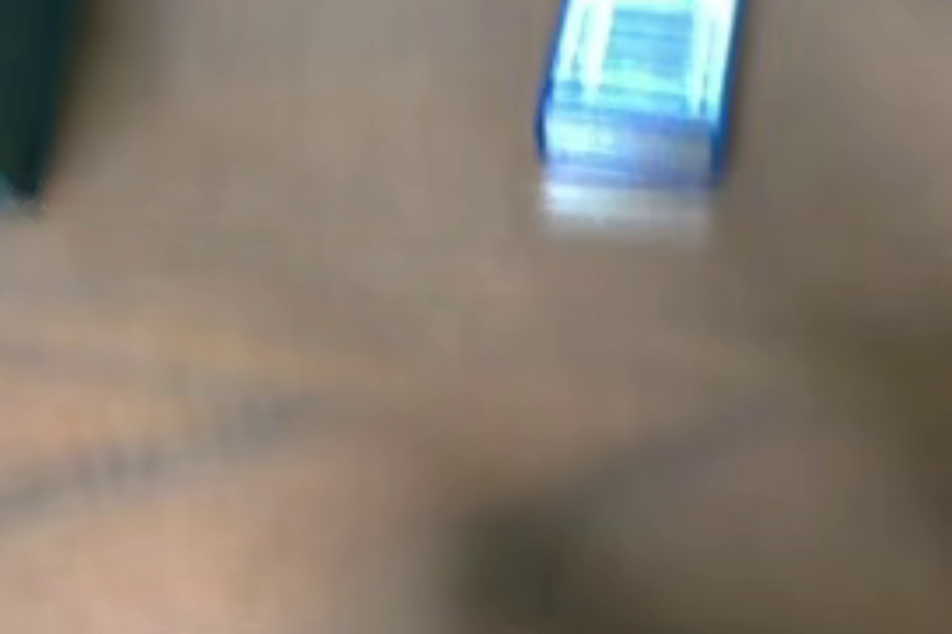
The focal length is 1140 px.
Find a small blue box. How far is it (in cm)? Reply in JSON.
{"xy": [631, 120], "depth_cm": 23.5}
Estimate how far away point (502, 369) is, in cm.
23.4
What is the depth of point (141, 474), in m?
0.227
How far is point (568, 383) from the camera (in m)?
0.232
